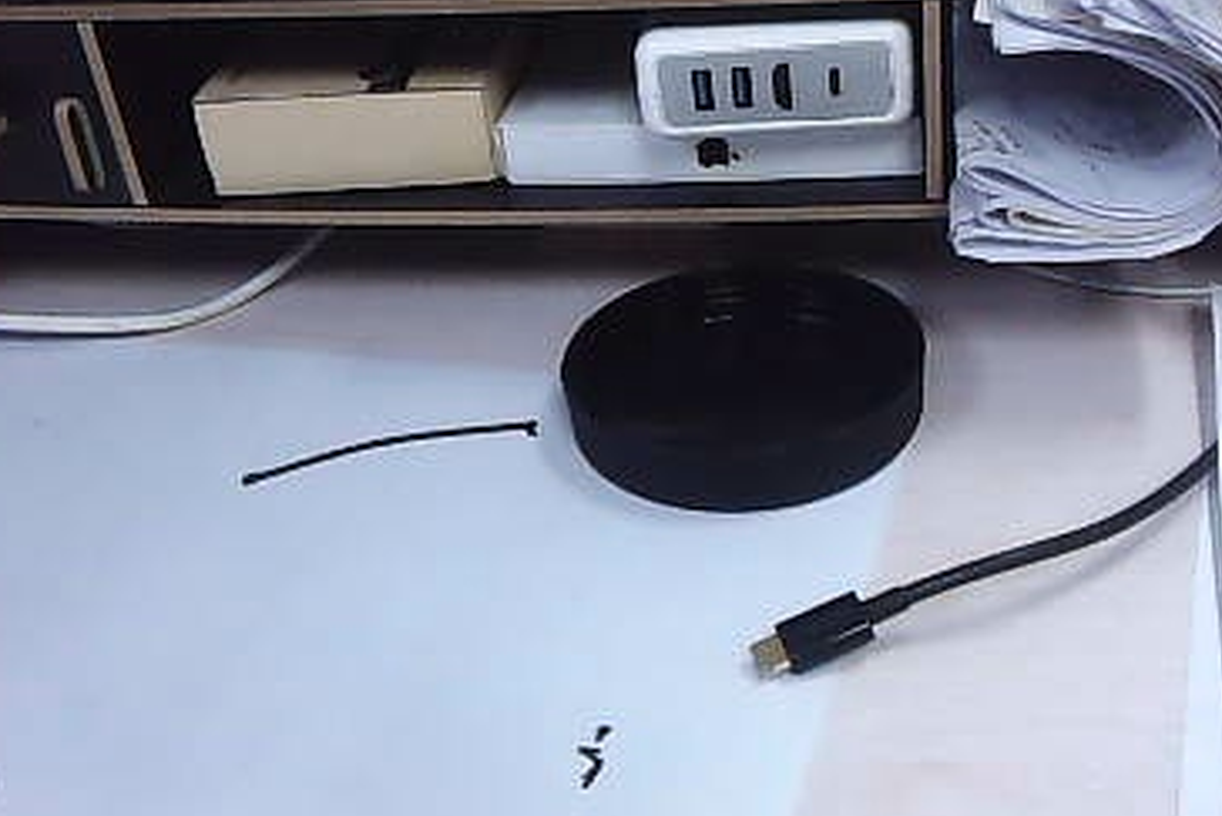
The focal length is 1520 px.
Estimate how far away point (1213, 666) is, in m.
0.33
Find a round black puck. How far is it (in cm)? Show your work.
Location: (723, 387)
Edge pixels: (565, 387), (921, 387)
Size in pixels = 921 - 565 = 356 px
Physical size ≈ 9.7 cm
Depth = focal length × physical size / size in pixels = 1520 × 9.7 / 356 = 41.4 cm
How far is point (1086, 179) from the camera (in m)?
0.40
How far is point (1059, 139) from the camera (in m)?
0.41
